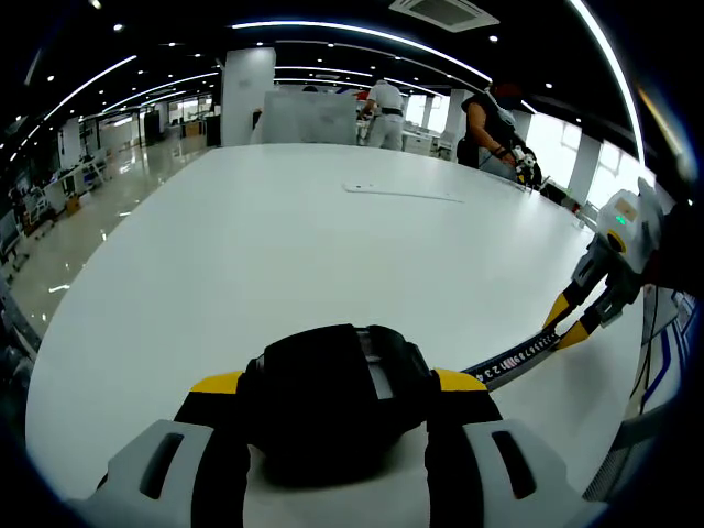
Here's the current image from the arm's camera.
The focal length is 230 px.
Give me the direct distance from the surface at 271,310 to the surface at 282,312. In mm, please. A straight line from the surface at 271,310 to the surface at 282,312 would be 11 millimetres long.
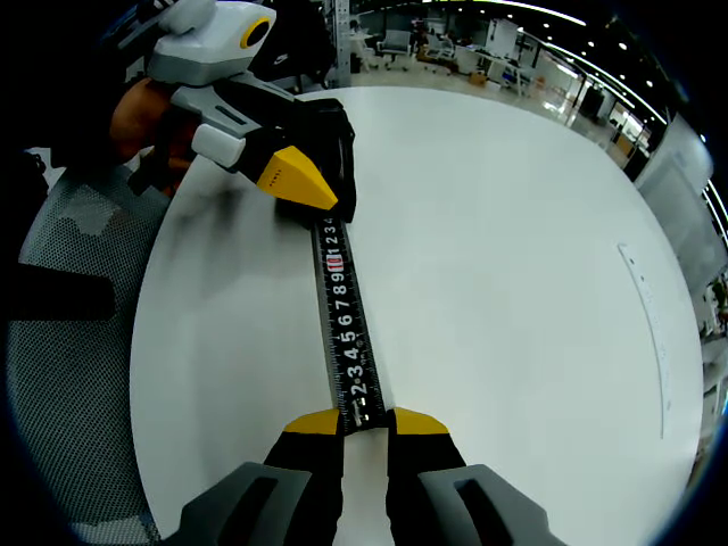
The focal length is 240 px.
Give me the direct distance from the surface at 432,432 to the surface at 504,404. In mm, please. A straight line from the surface at 432,432 to the surface at 504,404 would be 81 millimetres long.
